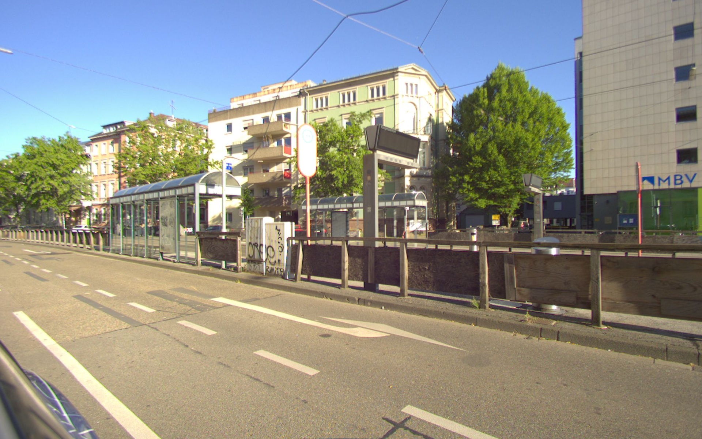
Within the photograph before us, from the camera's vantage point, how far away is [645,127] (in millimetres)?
30914

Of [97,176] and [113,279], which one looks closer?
[113,279]

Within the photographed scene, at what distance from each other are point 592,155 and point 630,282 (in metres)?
35.3

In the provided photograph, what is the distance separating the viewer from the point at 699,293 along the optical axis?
13.1 feet

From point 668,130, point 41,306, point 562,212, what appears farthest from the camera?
point 562,212

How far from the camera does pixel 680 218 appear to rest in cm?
2610

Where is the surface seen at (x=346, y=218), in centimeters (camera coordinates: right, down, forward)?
(7, 4, 2277)

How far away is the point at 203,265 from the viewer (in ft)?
39.8

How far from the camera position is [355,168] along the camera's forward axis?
3055cm

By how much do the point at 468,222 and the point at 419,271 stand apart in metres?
47.0

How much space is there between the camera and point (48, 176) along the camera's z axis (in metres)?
55.7

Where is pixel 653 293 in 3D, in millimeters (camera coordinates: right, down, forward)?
(3605, 850, 4269)

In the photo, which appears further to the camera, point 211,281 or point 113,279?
point 113,279

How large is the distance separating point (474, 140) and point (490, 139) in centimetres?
252

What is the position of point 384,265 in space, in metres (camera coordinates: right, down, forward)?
(0.72, 0.86, 6.80)

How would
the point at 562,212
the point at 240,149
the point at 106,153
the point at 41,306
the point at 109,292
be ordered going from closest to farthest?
the point at 41,306 < the point at 109,292 < the point at 240,149 < the point at 106,153 < the point at 562,212

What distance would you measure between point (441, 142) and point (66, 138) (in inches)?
2232

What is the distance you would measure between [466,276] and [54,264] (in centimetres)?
1553

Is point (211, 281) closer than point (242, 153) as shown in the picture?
Yes

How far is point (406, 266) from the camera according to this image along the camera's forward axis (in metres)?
6.38

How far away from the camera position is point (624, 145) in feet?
105

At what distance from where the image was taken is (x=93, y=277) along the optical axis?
10389 millimetres

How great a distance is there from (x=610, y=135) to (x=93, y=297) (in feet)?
128
